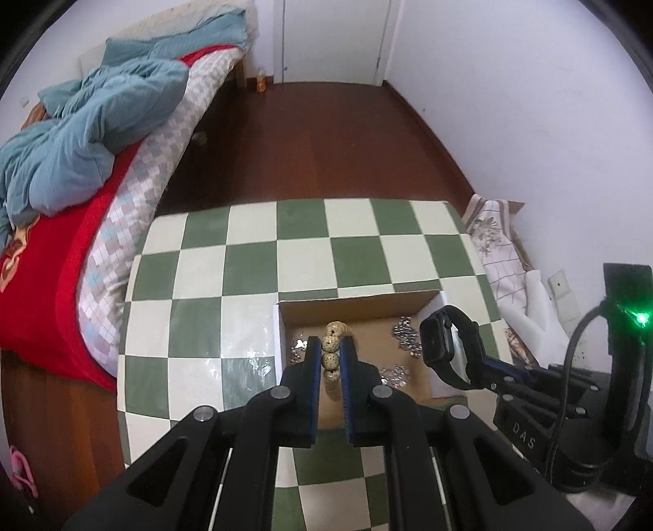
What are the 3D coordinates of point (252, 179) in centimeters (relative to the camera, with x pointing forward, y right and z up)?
(104.9, -35.0, 45.1)

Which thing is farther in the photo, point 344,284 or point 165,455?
point 344,284

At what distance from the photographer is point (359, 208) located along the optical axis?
0.399 meters

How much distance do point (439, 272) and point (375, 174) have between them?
920mm

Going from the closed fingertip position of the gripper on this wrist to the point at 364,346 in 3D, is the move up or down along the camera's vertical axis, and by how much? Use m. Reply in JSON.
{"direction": "down", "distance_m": 0.050}

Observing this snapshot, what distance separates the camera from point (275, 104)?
1.426m

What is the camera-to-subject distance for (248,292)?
1.040 feet

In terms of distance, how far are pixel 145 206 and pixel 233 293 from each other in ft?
1.018

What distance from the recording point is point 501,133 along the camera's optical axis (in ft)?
2.482

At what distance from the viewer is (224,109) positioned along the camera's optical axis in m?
1.380

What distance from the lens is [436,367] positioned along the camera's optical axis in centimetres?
16.7

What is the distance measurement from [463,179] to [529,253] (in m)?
0.554

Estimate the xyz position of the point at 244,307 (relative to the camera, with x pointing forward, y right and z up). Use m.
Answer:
(0.307, -0.107, -0.039)

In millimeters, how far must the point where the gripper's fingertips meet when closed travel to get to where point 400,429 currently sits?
77

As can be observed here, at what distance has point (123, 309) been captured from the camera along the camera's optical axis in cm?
30.4

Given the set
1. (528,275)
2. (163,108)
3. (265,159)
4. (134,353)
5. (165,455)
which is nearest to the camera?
(165,455)

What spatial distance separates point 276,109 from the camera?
1.389m

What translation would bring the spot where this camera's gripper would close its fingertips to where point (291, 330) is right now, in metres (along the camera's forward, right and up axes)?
(0.166, -0.044, -0.029)

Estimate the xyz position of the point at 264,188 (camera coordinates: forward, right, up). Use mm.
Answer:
(1023, -278, 387)

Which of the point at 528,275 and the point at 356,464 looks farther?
the point at 528,275

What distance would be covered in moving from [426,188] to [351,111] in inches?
32.55

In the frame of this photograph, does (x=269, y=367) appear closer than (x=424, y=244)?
Yes

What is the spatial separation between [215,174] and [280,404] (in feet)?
4.062

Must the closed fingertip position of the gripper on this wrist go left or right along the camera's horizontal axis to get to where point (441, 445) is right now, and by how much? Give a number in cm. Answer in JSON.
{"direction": "right", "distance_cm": 3.5}

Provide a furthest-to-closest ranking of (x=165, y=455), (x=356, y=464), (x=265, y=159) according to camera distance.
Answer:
(x=265, y=159) > (x=356, y=464) > (x=165, y=455)

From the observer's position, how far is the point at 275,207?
385 millimetres

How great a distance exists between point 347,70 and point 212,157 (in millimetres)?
1474
